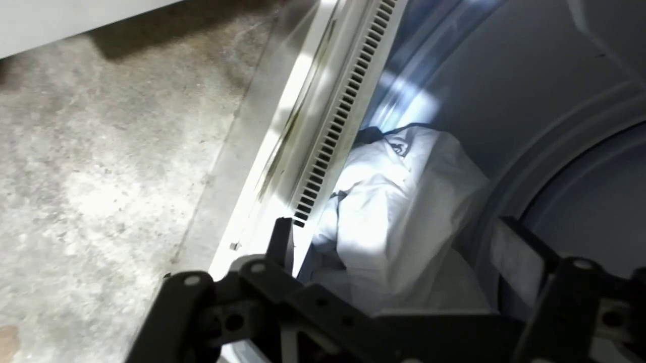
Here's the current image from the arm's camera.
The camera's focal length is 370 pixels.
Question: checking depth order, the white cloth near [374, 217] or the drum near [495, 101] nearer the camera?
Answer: white cloth

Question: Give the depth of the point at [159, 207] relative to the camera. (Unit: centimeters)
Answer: 77.5

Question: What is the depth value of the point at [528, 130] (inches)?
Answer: 27.3

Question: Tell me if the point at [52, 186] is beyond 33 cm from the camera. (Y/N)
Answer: Y

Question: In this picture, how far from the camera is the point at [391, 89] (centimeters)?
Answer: 60.3

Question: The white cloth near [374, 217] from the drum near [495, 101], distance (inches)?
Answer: 13.0

